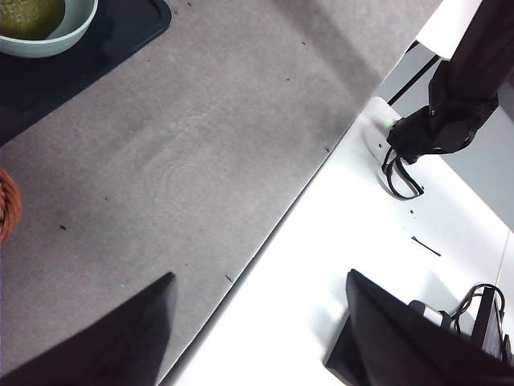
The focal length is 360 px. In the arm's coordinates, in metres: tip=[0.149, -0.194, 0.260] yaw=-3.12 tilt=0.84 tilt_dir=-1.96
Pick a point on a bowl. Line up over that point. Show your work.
Bowl: at (17, 48)
Spot straight below the gripper: (155, 321)
Gap right in the image ~ -0.145 m
Gap up in the image ~ 0.213 m
Image right, in the arm's axes = (cos(yaw), sin(yaw)) = (cos(-3.12), sin(-3.12)) = (-1.000, -0.022)
Image up, in the arm's axes = (-sin(yaw), cos(yaw)) = (0.022, -1.000)
Move = gap right * image right + gap up * image up = -0.145 * (-1.000, -0.022) + 0.213 * (0.022, -1.000) = (0.150, -0.210) m
New position = tip + move = (0.149, -0.194) + (0.150, -0.210) = (0.299, -0.404) m
Distance to move = sqrt(0.150**2 + (-0.210)**2) = 0.258 m
Lined up before the move (within 0.02 m)? 0.258 >= 0.02, so no
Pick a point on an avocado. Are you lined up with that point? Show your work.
Avocado: at (26, 19)
Spot straight below the gripper: (155, 321)
Gap right in the image ~ -0.145 m
Gap up in the image ~ 0.243 m
Image right, in the arm's axes = (cos(yaw), sin(yaw)) = (cos(-3.12), sin(-3.12)) = (-1.000, -0.022)
Image up, in the arm's axes = (-sin(yaw), cos(yaw)) = (0.022, -1.000)
Move = gap right * image right + gap up * image up = -0.145 * (-1.000, -0.022) + 0.243 * (0.022, -1.000) = (0.150, -0.240) m
New position = tip + move = (0.149, -0.194) + (0.150, -0.240) = (0.299, -0.434) m
Distance to move = sqrt(0.150**2 + (-0.240)**2) = 0.283 m
Lined up (within 0.02 m)? 0.283 >= 0.02, so no
